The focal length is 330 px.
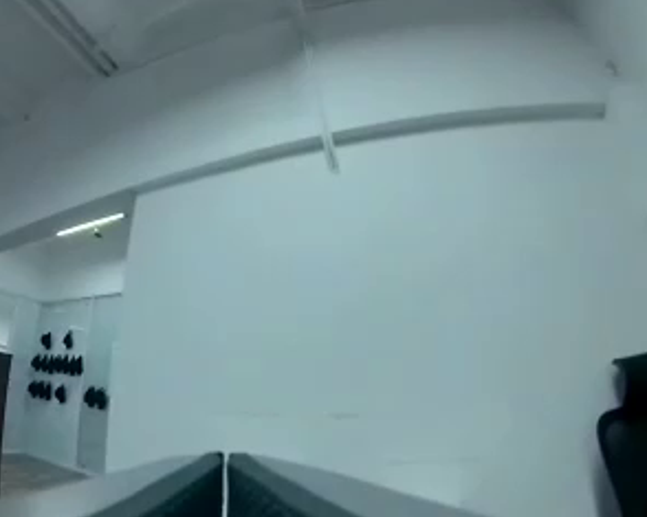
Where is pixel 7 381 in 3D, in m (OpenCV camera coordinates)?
(-2.010, 0.798, 1.427)

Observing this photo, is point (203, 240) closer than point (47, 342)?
Yes

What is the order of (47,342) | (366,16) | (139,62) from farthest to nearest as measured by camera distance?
(47,342), (139,62), (366,16)

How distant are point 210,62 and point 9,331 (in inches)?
173.63

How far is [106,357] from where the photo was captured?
322.0cm

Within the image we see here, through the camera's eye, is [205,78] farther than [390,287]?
Yes

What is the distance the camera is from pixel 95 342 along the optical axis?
3.315 m

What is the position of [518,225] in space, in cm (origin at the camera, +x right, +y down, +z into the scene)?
(69.7, -12.2, 117.2)

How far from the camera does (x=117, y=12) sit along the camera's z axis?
1724 mm

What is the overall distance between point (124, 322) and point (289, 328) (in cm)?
76.2

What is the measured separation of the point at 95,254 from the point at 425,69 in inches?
160.41

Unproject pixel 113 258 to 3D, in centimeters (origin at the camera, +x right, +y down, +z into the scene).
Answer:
(-255.7, -3.7, 352.8)

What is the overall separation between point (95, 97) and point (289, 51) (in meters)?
1.519

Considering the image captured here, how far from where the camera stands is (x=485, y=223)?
1.193m

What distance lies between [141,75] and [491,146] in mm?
2147

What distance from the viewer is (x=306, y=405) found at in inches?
40.99

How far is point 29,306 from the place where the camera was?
348.0 cm

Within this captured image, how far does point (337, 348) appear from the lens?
3.619 feet

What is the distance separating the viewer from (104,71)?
2024 mm

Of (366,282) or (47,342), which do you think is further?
(47,342)

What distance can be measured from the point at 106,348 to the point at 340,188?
3499mm

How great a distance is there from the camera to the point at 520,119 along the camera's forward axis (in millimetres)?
1337

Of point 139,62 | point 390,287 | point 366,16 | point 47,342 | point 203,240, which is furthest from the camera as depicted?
point 47,342
